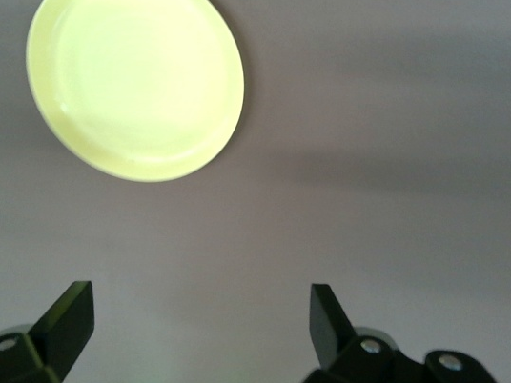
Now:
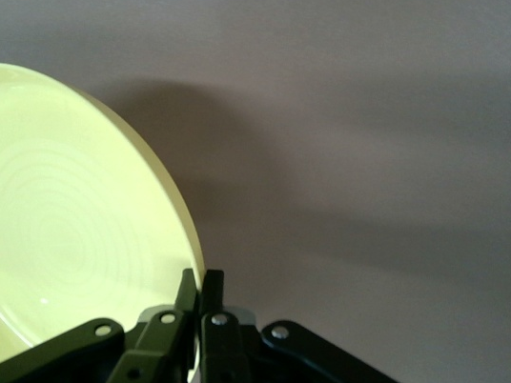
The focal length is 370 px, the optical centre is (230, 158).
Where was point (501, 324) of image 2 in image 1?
[311, 137]
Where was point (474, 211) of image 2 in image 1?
[277, 48]
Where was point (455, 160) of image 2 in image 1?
[257, 8]
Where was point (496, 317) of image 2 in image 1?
[306, 132]
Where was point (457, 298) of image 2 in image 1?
[278, 121]
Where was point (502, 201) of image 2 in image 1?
[295, 38]
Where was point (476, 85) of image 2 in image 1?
out of view
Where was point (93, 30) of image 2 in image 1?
out of view
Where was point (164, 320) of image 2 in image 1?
on the gripper
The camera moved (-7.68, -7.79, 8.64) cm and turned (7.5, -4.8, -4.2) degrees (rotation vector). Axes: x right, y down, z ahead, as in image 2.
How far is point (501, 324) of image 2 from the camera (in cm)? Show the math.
In image 1: (311, 137)
Lens distortion: small
Corrected for the turn = (311, 137) rotated by (-7.5, 4.8, 4.2) degrees = (344, 193)
Shift in x = 344 - 501 = -157 px
Pixels from centre = 344 - 230 = 114 px
Depth = (focal length × move right - pixels from centre × move ahead) / shift = (370 × (-7.68) - 114 × 8.64) / (-157) = (-2841.6 - 984.96) / (-157) = -3826.56 / (-157) = 24.4 cm
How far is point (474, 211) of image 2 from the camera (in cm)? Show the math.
In image 1: (277, 48)
Lens distortion: small
Corrected for the turn = (277, 48) rotated by (-7.5, 4.8, 4.2) degrees = (313, 103)
Shift in x = 313 - 474 = -161 px
Pixels from centre = 313 - 230 = 83 px
Depth = (focal length × move right - pixels from centre × move ahead) / shift = (370 × (-7.68) - 83 × 8.64) / (-161) = (-2841.6 - 717.12) / (-161) = -3558.72 / (-161) = 22.1 cm
